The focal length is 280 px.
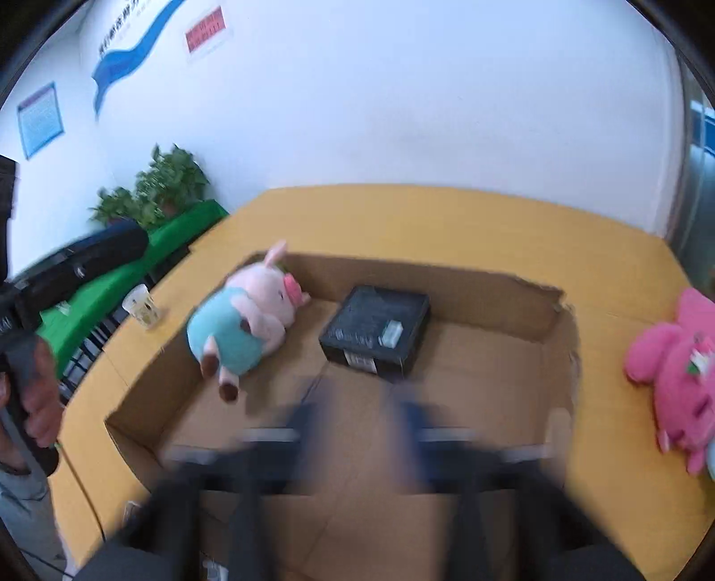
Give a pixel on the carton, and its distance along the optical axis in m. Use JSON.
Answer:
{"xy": [559, 340], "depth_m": 0.245}

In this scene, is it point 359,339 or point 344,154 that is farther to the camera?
point 344,154

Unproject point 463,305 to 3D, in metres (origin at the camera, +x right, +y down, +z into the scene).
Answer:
(0.123, -0.006, 0.305)

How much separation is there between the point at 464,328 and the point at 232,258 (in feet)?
1.655

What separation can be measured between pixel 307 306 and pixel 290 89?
682 millimetres

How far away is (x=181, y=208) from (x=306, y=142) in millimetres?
670

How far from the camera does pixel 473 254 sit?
0.430 m

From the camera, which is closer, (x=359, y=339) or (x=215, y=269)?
(x=359, y=339)

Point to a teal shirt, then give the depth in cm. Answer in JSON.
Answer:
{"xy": [244, 324], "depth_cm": 28.0}

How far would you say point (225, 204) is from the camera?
3.498 ft

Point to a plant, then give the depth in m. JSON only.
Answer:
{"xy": [152, 188], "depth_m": 0.816}

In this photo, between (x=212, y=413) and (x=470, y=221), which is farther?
(x=470, y=221)

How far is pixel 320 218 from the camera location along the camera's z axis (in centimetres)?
62.2

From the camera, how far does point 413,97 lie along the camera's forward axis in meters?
0.515

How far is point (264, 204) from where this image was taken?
0.793m

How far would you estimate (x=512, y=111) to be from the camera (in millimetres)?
437

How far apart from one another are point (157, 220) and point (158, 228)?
4.2 cm

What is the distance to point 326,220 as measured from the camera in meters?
0.611

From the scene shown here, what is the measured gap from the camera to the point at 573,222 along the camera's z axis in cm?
46.6

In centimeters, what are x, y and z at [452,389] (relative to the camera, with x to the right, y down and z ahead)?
(9.9, 8.2, 26.8)
